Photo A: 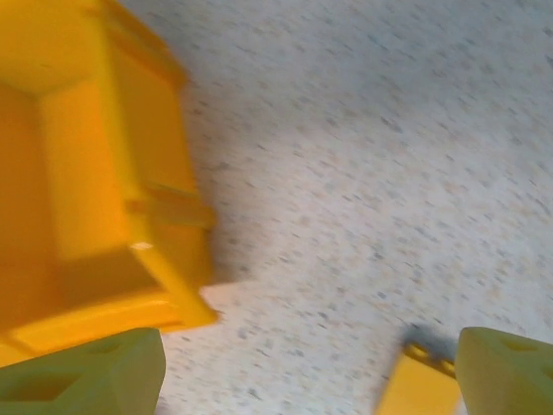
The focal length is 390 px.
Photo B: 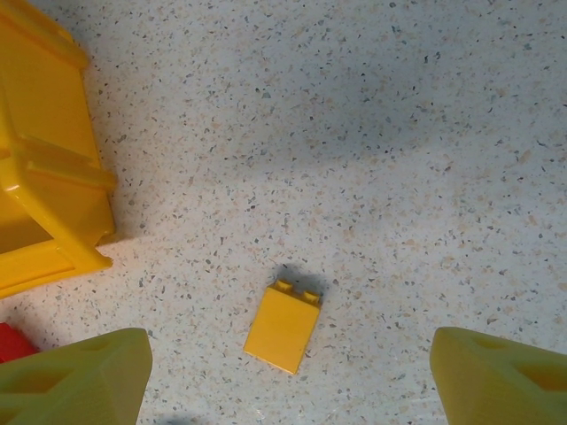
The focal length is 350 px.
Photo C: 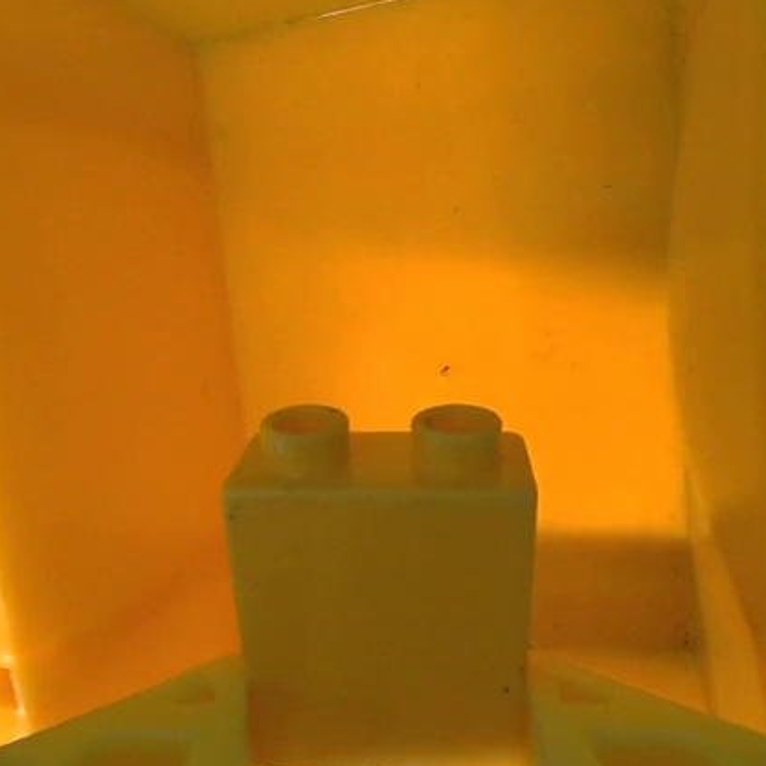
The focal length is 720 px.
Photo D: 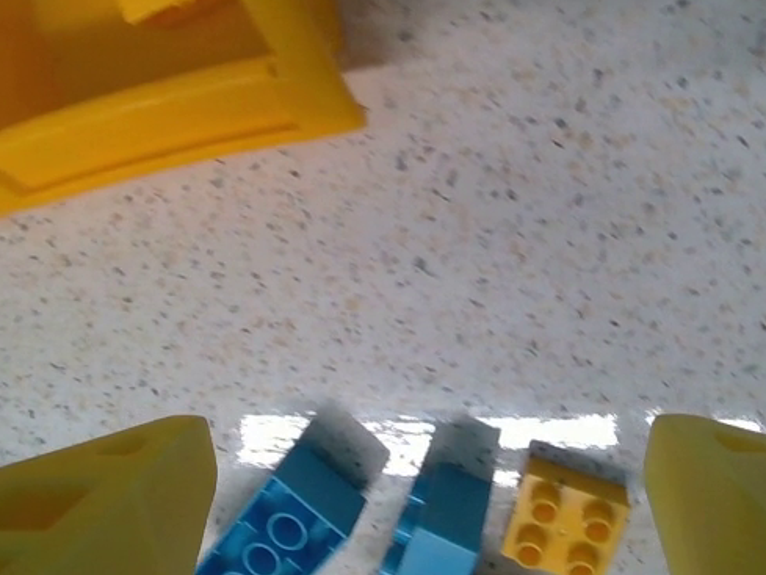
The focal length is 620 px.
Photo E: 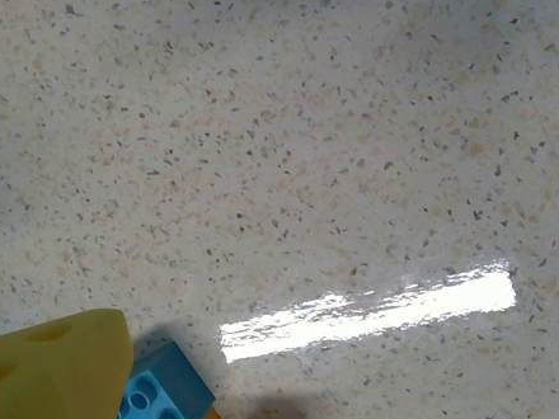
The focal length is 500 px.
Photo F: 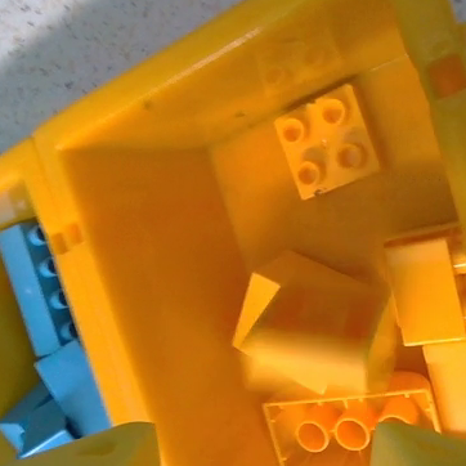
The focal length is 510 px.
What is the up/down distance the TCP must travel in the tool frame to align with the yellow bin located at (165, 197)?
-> Up: 1.2 cm
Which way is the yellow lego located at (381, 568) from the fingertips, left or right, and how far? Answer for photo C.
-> Left: 0.1 cm
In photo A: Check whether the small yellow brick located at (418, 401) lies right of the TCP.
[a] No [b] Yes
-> b
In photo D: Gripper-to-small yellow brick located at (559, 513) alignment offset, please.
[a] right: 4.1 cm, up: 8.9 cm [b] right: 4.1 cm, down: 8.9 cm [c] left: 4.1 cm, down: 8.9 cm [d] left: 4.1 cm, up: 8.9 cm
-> b
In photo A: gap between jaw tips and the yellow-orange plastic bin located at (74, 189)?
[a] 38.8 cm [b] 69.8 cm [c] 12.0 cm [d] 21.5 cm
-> d
